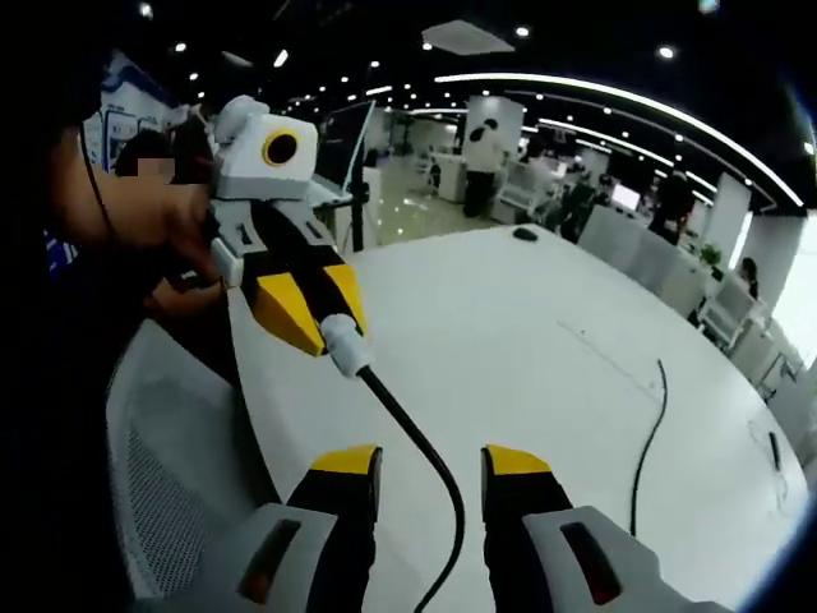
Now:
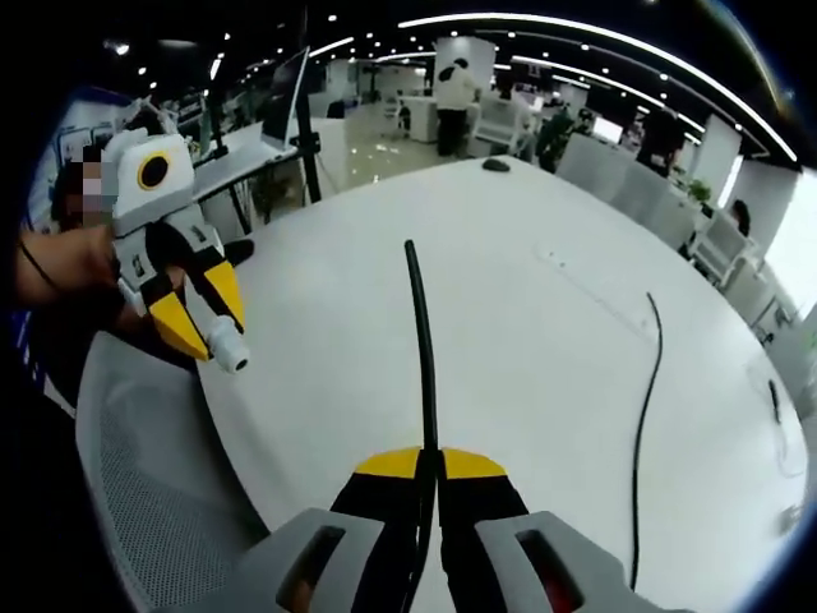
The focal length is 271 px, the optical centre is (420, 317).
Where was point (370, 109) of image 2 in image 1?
[402, 162]
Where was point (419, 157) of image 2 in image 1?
[446, 216]
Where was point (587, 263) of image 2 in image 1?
[603, 330]
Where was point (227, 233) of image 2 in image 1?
hidden
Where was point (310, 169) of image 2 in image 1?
[357, 218]
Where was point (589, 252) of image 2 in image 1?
[604, 320]
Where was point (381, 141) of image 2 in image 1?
[410, 195]
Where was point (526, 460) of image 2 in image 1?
hidden
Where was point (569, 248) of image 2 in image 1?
[588, 316]
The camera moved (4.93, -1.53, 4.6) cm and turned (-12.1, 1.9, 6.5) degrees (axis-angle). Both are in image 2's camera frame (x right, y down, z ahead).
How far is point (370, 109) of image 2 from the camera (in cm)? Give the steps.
In image 1: (402, 162)
Lens distortion: too large to triangulate
Estimated depth ≈ 421.3 cm
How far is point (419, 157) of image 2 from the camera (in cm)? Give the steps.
In image 1: (446, 216)
Lens distortion: too large to triangulate
Estimated depth ≈ 300.2 cm
